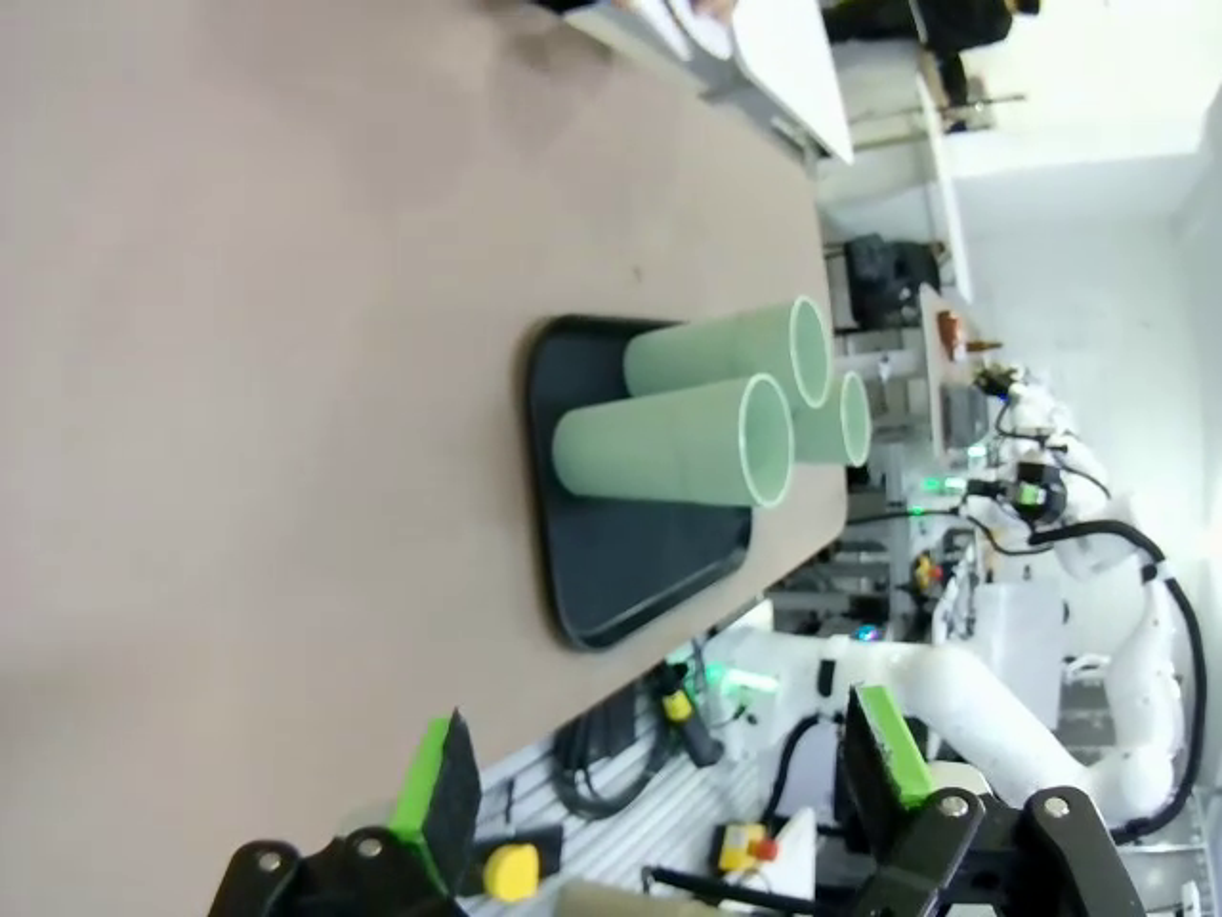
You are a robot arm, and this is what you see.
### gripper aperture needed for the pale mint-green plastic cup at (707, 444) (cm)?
7.2 centimetres.

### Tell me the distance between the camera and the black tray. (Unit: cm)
58.5 centimetres.

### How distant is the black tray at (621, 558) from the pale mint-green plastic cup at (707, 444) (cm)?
18.5 centimetres.

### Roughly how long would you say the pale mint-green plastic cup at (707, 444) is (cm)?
17.2 centimetres.

